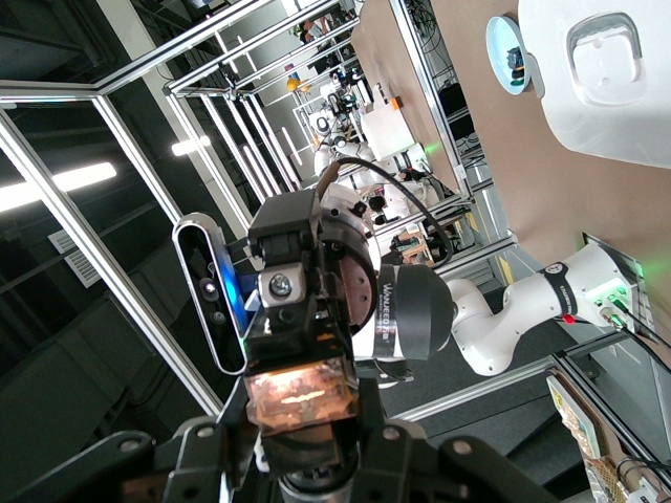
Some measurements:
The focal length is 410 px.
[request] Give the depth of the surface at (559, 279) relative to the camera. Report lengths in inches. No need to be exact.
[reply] about 37 inches
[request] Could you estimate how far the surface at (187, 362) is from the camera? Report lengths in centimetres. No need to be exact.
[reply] about 119 centimetres
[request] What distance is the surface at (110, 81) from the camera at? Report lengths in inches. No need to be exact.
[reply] about 53 inches
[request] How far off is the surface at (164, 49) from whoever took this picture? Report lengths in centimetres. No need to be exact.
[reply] about 133 centimetres
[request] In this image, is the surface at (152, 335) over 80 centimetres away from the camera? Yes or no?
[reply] yes
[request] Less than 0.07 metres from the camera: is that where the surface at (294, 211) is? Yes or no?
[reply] no
